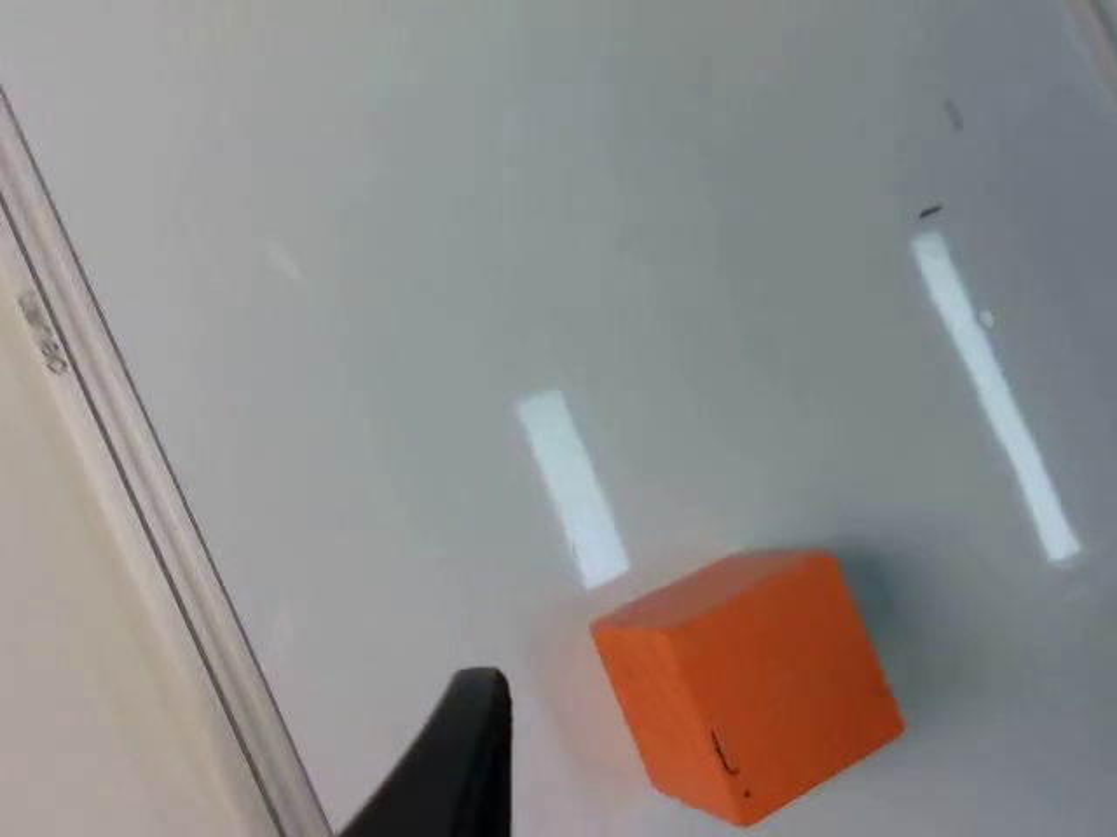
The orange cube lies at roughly 10.1 inches from the camera.
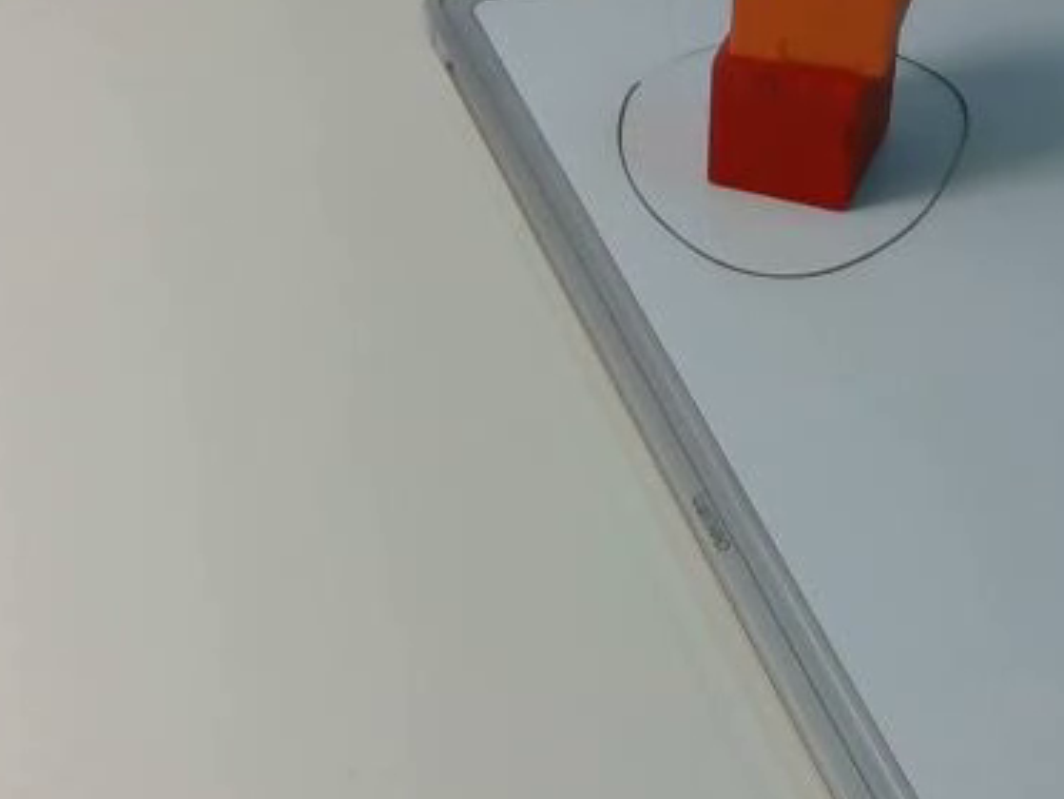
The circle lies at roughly 23.3 inches from the camera.
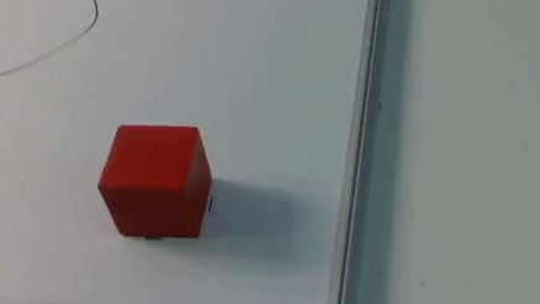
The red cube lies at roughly 17.2 inches from the camera.
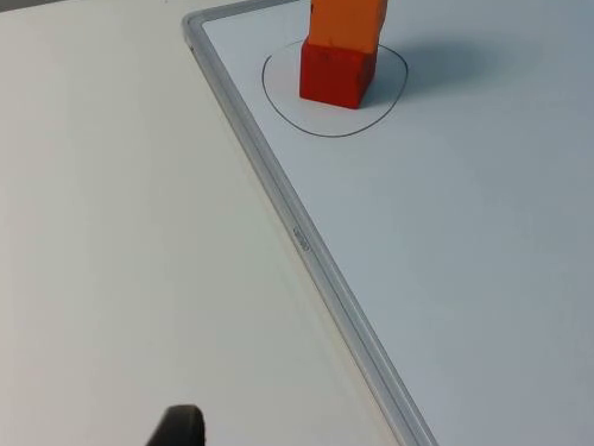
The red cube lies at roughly 22.6 inches from the camera.
